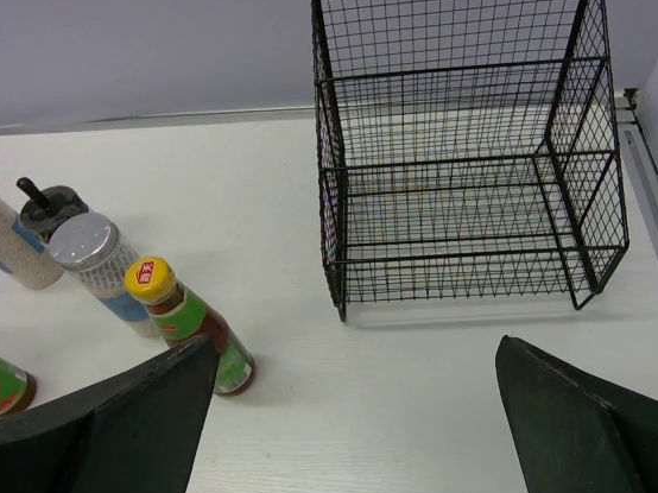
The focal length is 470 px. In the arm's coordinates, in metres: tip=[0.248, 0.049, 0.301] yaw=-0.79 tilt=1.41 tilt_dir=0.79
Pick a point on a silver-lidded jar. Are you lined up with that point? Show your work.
Silver-lidded jar: at (89, 246)
Spot straight below the gripper: (394, 488)
Gap right in the image ≈ -0.248 m
Gap up in the image ≈ 0.174 m
Image right, in the arm's axes = (cos(yaw), sin(yaw)) = (cos(-0.79), sin(-0.79)) = (0.704, -0.710)
Image up, in the arm's axes = (-sin(yaw), cos(yaw)) = (0.710, 0.704)
Move = gap right · image right + gap up · image up = -0.248 · (0.704, -0.710) + 0.174 · (0.710, 0.704) = (-0.051, 0.299) m
Goal = tip + move = (0.248, 0.049) + (-0.051, 0.299) = (0.197, 0.348) m
Length of the move = √((-0.051)² + 0.299²) = 0.303 m
Lined up (within 0.02 m)? 0.303 ≥ 0.02, so no
